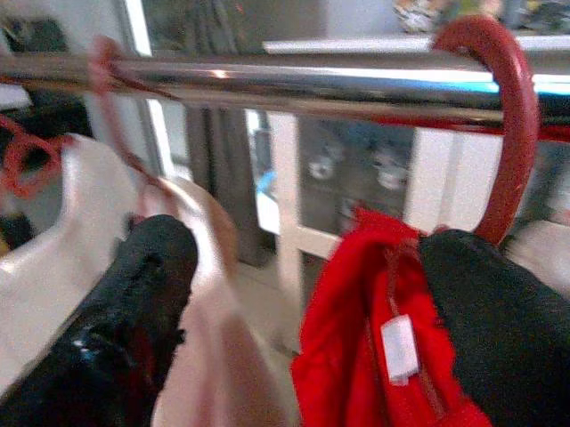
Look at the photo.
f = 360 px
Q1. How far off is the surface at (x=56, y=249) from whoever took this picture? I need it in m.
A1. about 0.327 m

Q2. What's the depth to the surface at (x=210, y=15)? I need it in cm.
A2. about 104.1 cm

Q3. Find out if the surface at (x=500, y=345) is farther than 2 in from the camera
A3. yes

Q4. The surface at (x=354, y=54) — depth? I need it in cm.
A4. about 12.4 cm

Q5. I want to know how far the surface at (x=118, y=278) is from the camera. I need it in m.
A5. about 0.070 m

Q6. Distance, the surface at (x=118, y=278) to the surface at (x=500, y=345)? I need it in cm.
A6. about 7.5 cm

